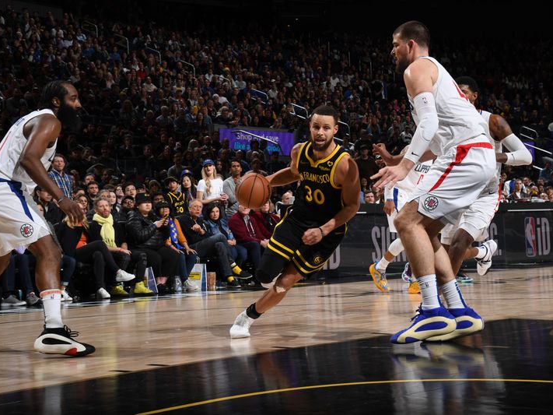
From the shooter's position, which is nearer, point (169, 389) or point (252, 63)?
point (169, 389)

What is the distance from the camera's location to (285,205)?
40.0ft

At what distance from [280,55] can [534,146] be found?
8.30 metres

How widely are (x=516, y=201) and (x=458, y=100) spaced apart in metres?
11.0

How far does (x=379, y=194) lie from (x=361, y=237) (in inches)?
41.1

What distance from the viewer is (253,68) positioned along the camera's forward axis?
917 inches

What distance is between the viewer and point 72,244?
9211 mm

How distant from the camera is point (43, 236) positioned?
4.93 metres

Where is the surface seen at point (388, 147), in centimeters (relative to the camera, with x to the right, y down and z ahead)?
(303, -162, 2086)

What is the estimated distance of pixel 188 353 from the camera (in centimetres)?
477

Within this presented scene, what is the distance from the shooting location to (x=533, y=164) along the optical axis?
72.1 feet

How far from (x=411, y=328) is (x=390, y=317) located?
1.68 m

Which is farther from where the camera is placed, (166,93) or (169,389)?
(166,93)

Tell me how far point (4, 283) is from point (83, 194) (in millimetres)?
1562

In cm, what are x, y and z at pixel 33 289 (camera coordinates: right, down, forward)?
(-286, 96, 911)

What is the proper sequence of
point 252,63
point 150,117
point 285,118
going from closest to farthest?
point 150,117, point 285,118, point 252,63

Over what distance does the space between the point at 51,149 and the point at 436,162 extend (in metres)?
2.51

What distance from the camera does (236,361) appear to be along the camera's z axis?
436 cm

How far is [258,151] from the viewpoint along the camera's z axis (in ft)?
51.9

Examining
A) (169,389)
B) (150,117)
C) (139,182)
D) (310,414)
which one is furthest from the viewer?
(150,117)

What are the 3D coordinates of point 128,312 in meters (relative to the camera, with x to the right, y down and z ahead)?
(-1.44, 1.02, 7.54)

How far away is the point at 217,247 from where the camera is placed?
1070 cm
